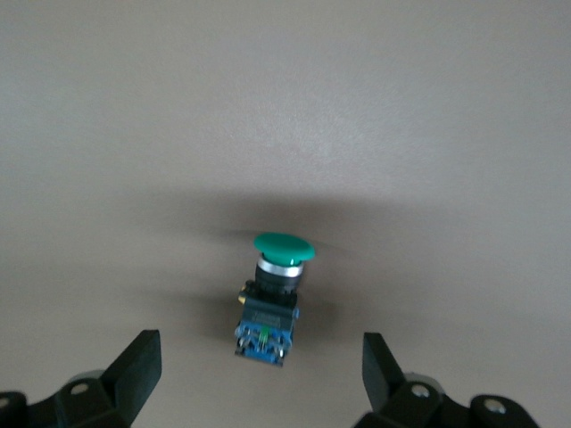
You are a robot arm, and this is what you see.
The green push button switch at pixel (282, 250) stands 1 inch high.
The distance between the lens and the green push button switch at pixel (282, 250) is 8 inches.
